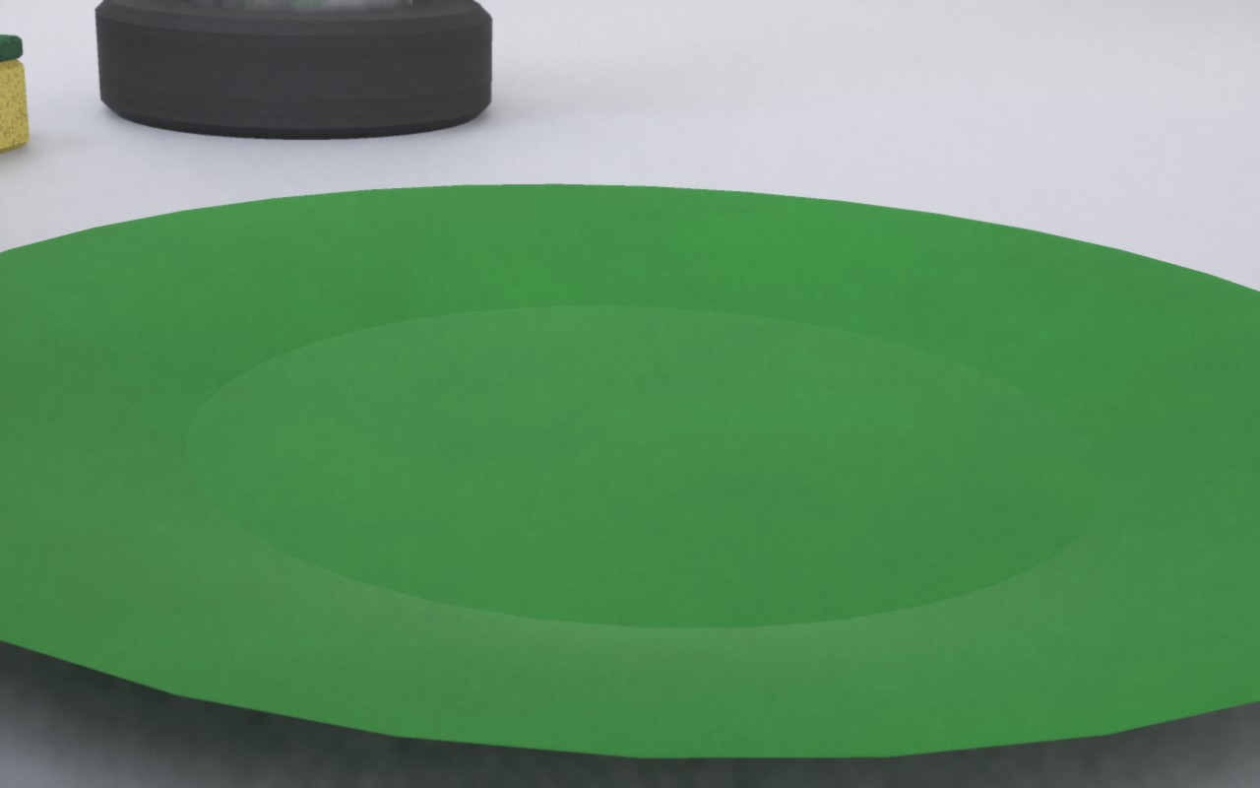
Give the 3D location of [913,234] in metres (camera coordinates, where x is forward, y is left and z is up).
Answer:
(0.341, -0.058, 0.032)

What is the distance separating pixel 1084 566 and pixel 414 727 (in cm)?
9.9

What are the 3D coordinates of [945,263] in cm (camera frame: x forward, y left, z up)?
(32.8, -6.2, 2.6)

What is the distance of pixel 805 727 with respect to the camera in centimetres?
14.7

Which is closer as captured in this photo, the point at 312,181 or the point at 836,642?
the point at 836,642

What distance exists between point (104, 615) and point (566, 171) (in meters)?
0.315

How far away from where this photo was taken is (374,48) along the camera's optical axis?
0.493 meters

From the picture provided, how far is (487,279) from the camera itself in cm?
32.4

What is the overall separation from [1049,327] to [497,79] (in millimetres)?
373

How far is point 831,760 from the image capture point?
0.174 metres

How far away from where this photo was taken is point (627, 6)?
36.06 inches

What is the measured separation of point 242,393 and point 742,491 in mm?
84

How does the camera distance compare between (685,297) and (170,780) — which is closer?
(170,780)

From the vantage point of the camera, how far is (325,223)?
0.332 meters

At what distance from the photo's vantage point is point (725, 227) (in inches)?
13.71

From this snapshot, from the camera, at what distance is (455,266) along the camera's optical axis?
32.6 centimetres

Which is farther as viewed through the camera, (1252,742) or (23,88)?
(23,88)
